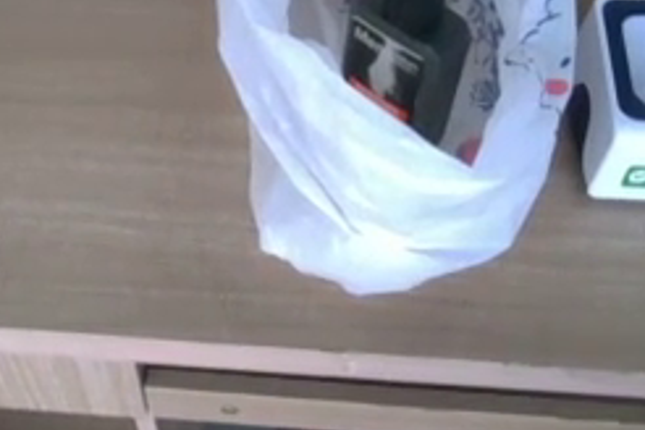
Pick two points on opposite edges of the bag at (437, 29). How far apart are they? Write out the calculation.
True size: about 17.3 cm
Edges: (217, 37), (576, 25)
Apparent size = sqrt((576 - 217)^2 + (37 - 25)^2) = 359 px
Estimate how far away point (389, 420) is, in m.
0.548
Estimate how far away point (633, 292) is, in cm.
46.1
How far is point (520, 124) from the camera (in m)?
0.377
